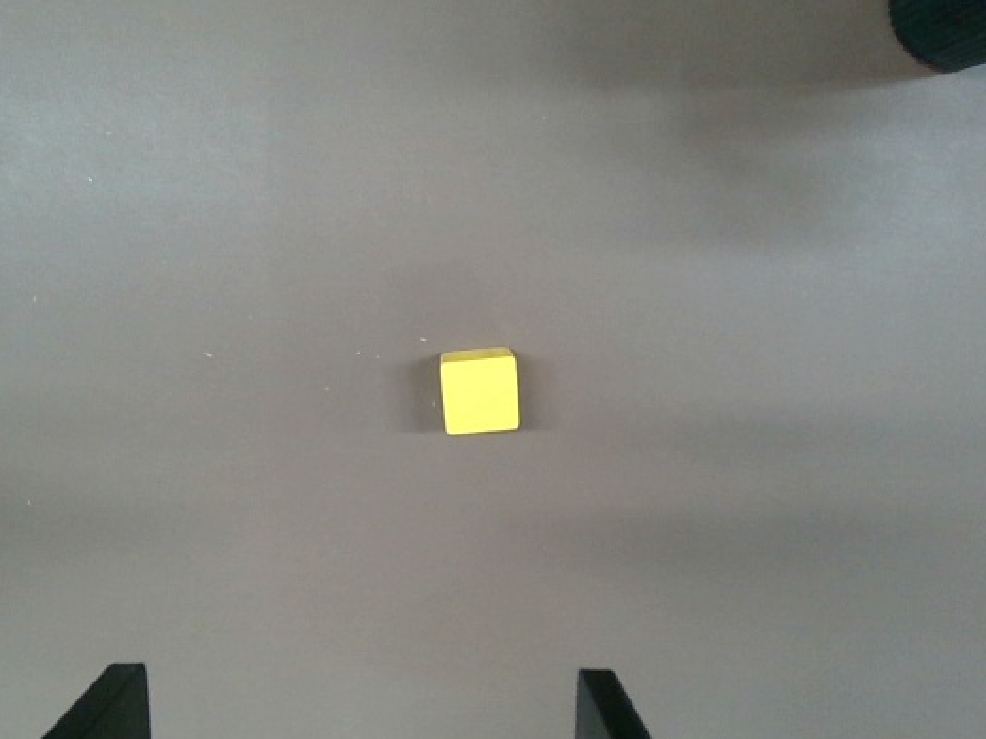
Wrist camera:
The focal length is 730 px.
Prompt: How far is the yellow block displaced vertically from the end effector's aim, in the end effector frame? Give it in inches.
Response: up 2.1 inches

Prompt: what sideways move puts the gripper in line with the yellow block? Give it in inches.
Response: right 2.0 inches

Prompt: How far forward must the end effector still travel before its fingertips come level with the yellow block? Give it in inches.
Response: 12.0 inches

